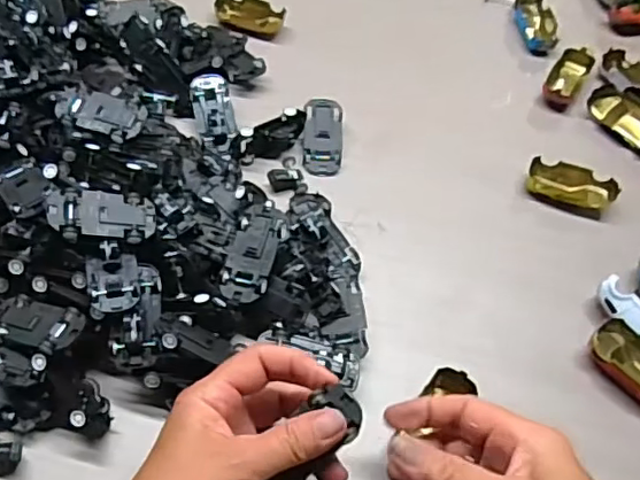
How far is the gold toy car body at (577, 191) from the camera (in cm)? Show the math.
Opposite edges: (527, 172), (615, 200)
Physical size: about 7.0 cm
Size in pixels = sqrt((615 - 527)^2 + (200 - 172)^2) = 92 px
Focal length: about 650 px
Depth = focal length * physical size / size in pixels = 650 * 7.0 / 92 = 49.5 cm
